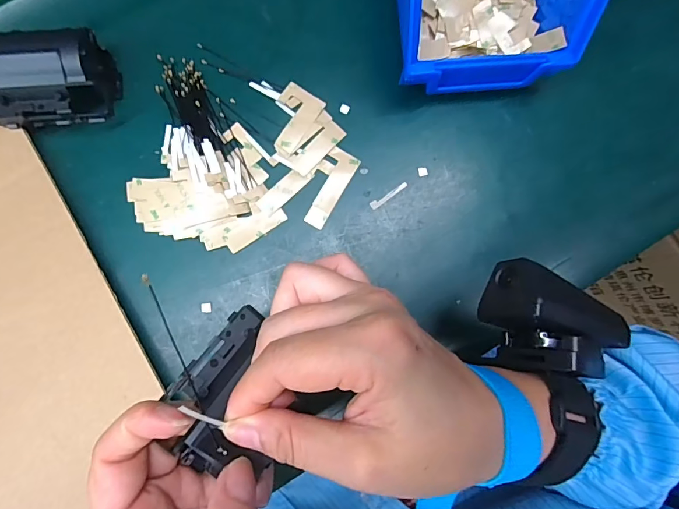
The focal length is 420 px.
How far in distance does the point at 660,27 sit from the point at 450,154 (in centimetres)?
19.0

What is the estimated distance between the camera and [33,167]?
252mm

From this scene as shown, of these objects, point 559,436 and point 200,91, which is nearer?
point 559,436

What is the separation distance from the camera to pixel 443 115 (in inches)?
11.20

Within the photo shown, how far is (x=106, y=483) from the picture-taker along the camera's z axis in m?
0.155

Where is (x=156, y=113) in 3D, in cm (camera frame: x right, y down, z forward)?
(-12.1, -9.3, 27.0)

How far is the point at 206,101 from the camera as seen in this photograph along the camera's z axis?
0.901 ft

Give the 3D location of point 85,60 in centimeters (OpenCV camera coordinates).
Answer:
(-15.1, -11.5, 24.1)

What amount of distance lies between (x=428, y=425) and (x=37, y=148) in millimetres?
283

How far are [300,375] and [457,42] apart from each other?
0.792 feet

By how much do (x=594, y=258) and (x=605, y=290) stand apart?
0.445m

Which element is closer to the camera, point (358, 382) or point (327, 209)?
point (358, 382)

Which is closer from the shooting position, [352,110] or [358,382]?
[358,382]

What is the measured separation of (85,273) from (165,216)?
0.058 metres

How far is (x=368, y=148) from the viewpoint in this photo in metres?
0.281

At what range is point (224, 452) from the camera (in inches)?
6.43

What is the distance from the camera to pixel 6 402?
0.241 m

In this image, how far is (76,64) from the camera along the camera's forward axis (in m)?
0.237

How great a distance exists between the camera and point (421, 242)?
0.906 feet

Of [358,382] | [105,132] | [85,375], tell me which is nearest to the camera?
[358,382]

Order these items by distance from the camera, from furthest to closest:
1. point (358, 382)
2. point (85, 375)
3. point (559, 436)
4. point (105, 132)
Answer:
point (105, 132), point (85, 375), point (559, 436), point (358, 382)

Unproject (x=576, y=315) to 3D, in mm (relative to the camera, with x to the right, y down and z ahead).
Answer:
(110, 28, 198)

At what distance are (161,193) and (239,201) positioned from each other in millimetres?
49
